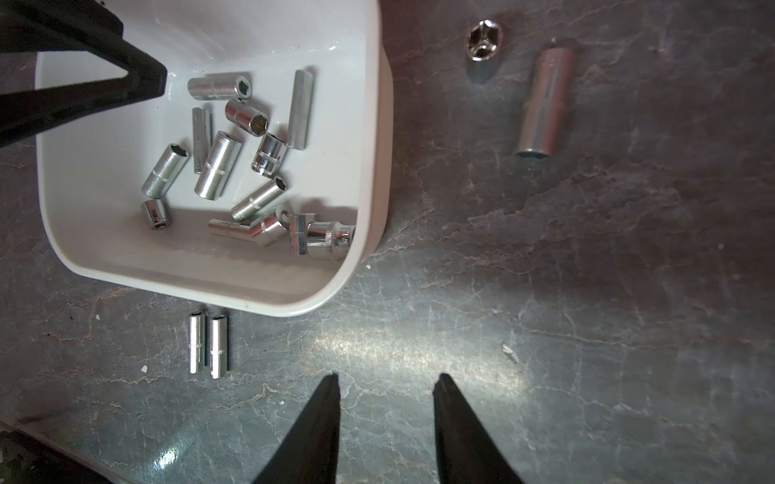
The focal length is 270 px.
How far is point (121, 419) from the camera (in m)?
0.284
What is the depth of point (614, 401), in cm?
14.6
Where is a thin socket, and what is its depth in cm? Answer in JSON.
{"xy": [219, 86], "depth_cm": 20.6}
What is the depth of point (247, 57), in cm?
20.3
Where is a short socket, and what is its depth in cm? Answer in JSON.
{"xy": [243, 115], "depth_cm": 19.2}
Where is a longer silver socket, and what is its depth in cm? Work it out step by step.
Location: (219, 163)
Edge pixels: (204, 198), (230, 136)
Size in pixels = √((230 − 204)² + (198 − 136)²) = 67 px
Physical size ≈ 5.0 cm
Distance from the camera = focal length × physical size ÷ size in pixels = 270 × 5.0 ÷ 67 = 20.1 cm
